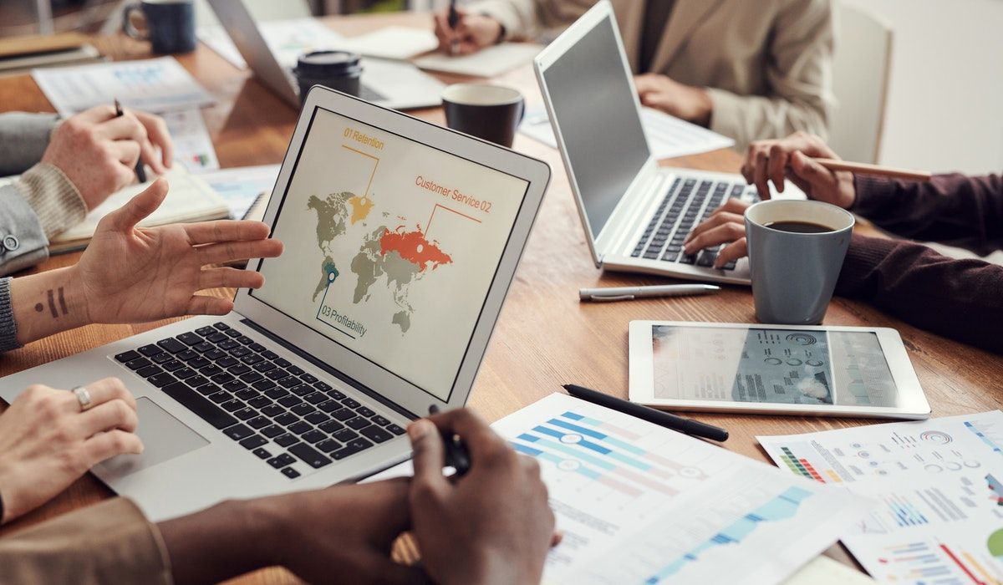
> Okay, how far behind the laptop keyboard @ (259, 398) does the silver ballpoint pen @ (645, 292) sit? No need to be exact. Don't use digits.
Eighteen centimetres.
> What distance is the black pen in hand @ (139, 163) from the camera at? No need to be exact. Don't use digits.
One hundred thirty-six centimetres.
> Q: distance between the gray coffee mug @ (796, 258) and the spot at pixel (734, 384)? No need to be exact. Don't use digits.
Twelve centimetres.
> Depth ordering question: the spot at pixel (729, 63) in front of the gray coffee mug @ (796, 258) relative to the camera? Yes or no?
No.
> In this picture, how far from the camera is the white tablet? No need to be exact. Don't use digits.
One hundred six centimetres.
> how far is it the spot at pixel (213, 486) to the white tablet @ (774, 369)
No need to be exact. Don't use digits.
Forty-three centimetres.
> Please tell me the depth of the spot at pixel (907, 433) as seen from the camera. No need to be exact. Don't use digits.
Ninety-nine centimetres.
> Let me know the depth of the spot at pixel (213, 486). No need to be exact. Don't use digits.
Ninety centimetres.
